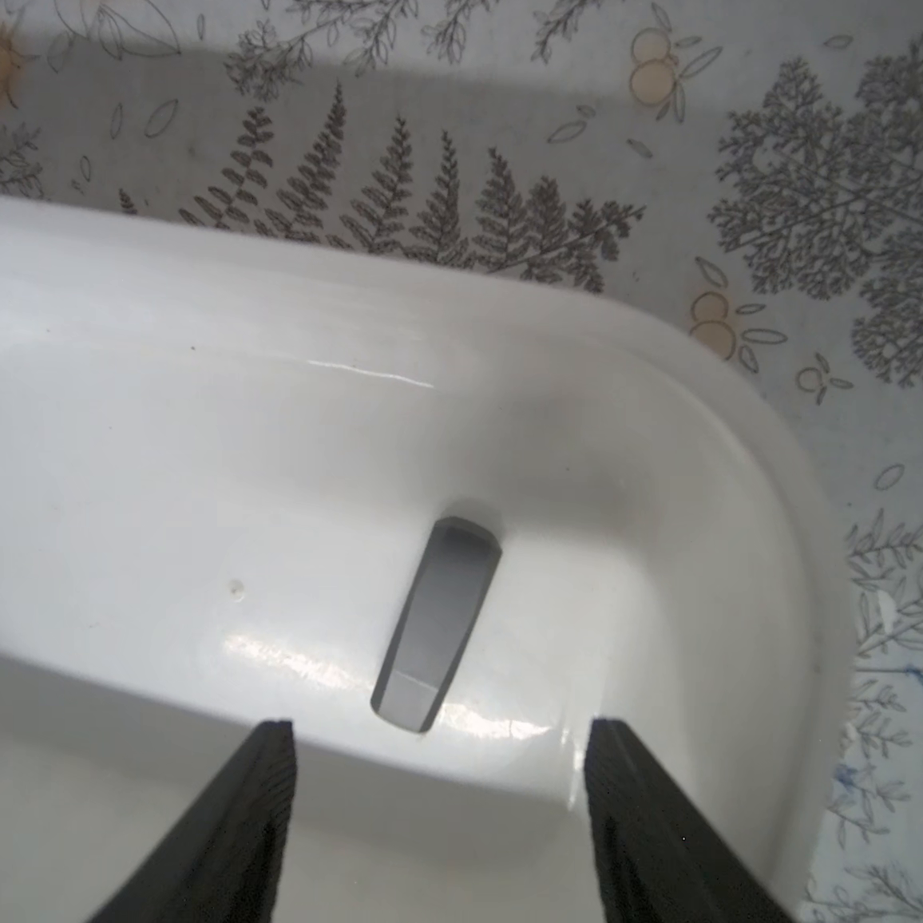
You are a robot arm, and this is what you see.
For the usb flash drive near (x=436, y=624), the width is 1.9 centimeters.
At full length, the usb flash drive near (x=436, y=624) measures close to 5.9 centimeters.
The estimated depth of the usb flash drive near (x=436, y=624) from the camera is 14.4 centimeters.
